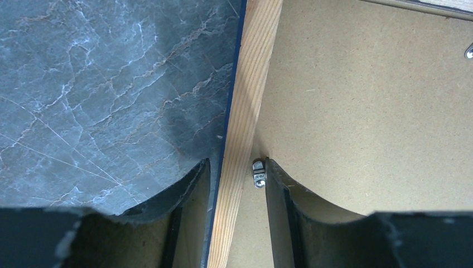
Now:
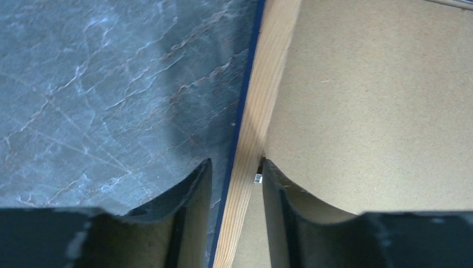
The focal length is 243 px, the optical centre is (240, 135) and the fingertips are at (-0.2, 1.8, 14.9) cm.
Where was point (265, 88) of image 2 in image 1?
[249, 98]
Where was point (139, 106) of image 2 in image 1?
[125, 121]
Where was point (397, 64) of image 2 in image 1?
[383, 72]
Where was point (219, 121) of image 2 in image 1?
[204, 134]
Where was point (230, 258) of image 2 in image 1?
[222, 263]
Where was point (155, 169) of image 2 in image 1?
[144, 180]
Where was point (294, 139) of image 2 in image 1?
[281, 147]
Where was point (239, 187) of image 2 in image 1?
[227, 195]
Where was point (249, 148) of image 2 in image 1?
[236, 157]
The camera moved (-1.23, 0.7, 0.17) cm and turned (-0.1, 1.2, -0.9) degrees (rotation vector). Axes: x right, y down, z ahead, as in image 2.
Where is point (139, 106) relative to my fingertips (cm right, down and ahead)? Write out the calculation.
In image 1: (125, 121)
Lens distortion: small
Without the rotation = (125, 121) rotated by (0.1, -1.2, 0.9) degrees = (119, 119)
Parallax in x = 119 - 139 = -20 px
Pixels from centre = 119 - 240 = -121 px
Depth = (focal length · move right - pixels from centre · move ahead) / parallax = (243 · (-1.23) - (-121) · 0.17) / (-20) = (-298.89 - (-20.57)) / (-20) = -278.32 / (-20) = 13.9 cm
Right of the camera = (x - centre x) · depth / focal length = (139 - 240) · 13.9 / 243 = -5.8 cm
Down from the camera = (y - centre y) · depth / focal length = (106 - 135) · 13.9 / 243 = -1.7 cm
Offset = (right, down, depth) - fingertips = (-5.8, -1.7, 13.9) - (-0.2, 1.8, 14.9) = (-5.6, -3.5, -1.0) cm
Between the fingers? no
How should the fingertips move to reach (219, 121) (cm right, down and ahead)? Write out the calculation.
In image 1: (204, 134)
Lens distortion: small
Without the rotation = (204, 134) rotated by (0.1, -1.2, 0.9) degrees = (199, 133)
Parallax in x = 199 - 219 = -20 px
Pixels from centre = 199 - 240 = -41 px
Depth = (focal length · move right - pixels from centre · move ahead) / parallax = (243 · (-1.23) - (-41) · 0.17) / (-20) = (-298.89 - (-6.97)) / (-20) = -291.92 / (-20) = 14.6 cm
Right of the camera = (x - centre x) · depth / focal length = (219 - 240) · 14.6 / 243 = -1.3 cm
Down from the camera = (y - centre y) · depth / focal length = (121 - 135) · 14.6 / 243 = -0.8 cm
Offset = (right, down, depth) - fingertips = (-1.3, -0.8, 14.6) - (-0.2, 1.8, 14.9) = (-1.1, -2.6, -0.3) cm
Between the fingers? no
